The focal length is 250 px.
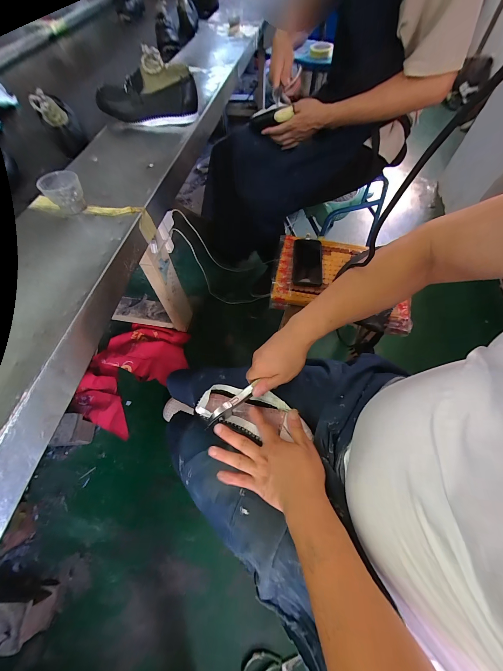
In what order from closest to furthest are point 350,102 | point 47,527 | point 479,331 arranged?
1. point 350,102
2. point 47,527
3. point 479,331

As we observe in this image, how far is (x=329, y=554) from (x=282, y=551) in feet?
0.34

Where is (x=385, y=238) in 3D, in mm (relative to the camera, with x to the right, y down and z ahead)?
(780, -563, 1462)

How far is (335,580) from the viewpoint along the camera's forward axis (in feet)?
0.81

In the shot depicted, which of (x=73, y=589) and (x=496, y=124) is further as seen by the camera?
(x=496, y=124)

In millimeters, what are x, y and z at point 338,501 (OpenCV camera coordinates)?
(118, 224, 339)

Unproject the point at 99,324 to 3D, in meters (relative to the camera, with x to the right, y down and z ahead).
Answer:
(-0.239, -0.017, 0.393)

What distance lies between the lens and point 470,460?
211mm

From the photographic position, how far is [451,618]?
209 mm

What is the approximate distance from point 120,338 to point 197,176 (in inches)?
39.66

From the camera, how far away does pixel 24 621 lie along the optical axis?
0.61 m

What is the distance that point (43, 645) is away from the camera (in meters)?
0.64

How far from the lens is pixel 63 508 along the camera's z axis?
2.589ft

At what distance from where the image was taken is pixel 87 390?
3.083 ft

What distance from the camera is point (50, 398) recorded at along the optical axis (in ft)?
1.04

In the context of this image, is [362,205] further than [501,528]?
Yes

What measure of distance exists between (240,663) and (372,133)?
1.41 metres

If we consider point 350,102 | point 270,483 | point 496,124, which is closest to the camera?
point 270,483

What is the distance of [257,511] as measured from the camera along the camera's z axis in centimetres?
36.5

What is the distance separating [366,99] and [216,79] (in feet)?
1.51

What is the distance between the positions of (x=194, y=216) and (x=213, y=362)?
74.5 cm

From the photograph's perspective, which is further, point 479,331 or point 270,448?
point 479,331

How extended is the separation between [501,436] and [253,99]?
2.33 m
